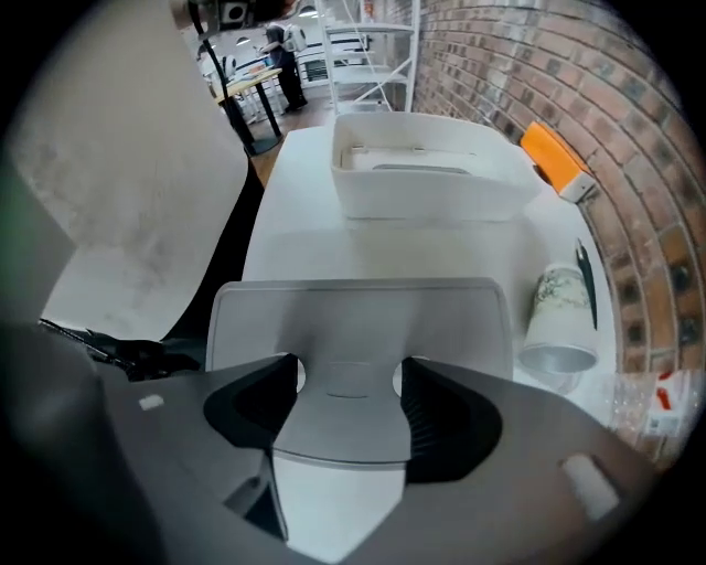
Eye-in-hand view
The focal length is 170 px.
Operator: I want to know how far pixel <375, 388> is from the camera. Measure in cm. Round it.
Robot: about 9 centimetres
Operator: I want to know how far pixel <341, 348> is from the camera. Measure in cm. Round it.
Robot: about 9 centimetres
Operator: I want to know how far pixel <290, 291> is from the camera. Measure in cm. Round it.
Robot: about 10 centimetres
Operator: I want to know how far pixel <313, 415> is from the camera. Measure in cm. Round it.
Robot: about 8 centimetres
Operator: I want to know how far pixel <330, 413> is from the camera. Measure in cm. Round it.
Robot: about 8 centimetres
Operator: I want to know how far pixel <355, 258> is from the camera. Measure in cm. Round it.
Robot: about 16 centimetres
